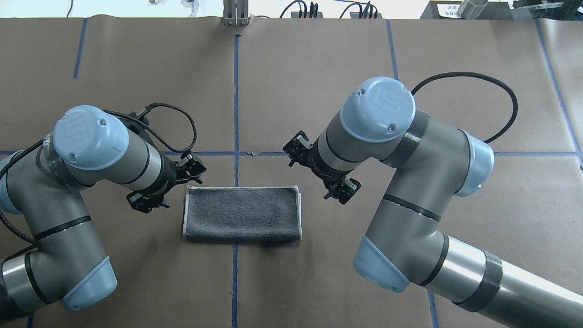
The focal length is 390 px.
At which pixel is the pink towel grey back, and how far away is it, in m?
(223, 214), 0.835 m
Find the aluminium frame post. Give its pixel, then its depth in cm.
(235, 12), 99.2 cm
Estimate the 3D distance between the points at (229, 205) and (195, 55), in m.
0.417
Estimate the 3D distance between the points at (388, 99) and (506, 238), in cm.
57.8
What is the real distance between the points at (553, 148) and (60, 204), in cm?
104.5
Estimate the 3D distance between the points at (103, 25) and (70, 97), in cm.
22.5
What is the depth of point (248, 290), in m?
0.789
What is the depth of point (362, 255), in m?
0.503
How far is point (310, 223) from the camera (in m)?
0.836
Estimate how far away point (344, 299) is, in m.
0.787
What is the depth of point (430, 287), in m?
0.494
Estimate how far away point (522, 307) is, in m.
0.461
